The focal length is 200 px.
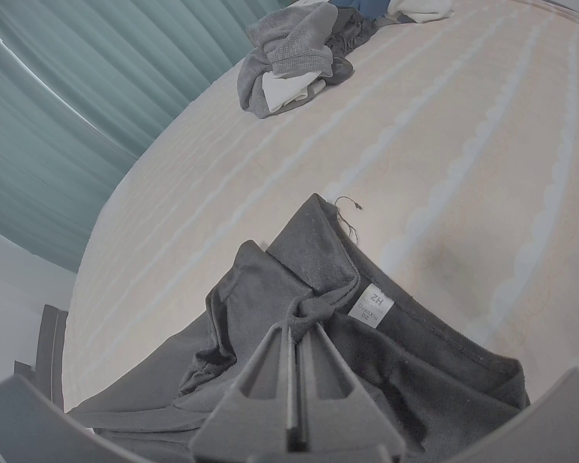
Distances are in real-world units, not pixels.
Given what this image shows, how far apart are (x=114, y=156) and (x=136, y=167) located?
59.8cm

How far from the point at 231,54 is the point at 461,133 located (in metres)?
1.519

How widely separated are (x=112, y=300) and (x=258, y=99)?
0.527 metres

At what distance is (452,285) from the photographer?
0.104m

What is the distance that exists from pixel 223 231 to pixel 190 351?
134mm

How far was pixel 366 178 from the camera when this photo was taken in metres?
0.168

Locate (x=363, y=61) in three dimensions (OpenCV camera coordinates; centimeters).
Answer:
(12.6, -28.4, 25.9)

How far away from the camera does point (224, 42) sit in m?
0.959

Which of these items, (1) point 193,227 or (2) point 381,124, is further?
(1) point 193,227

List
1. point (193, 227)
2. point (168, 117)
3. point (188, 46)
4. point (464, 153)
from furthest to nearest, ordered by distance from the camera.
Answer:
1. point (168, 117)
2. point (188, 46)
3. point (193, 227)
4. point (464, 153)

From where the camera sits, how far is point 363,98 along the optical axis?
21.5 cm

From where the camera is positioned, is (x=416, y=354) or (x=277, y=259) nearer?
(x=416, y=354)

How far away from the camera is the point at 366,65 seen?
9.80 inches

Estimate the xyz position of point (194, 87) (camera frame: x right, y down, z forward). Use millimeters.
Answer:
(-645, -963, 1084)

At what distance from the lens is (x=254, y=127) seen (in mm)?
317

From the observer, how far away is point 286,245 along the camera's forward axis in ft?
0.517

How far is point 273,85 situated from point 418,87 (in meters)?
0.212

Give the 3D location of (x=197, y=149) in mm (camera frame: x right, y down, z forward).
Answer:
(-217, -189, 422)

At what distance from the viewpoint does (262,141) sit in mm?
280

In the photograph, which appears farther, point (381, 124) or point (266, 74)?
point (266, 74)

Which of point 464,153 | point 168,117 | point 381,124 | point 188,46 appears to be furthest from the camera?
point 168,117

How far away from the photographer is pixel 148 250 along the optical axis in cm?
33.3

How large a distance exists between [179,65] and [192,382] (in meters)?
1.567
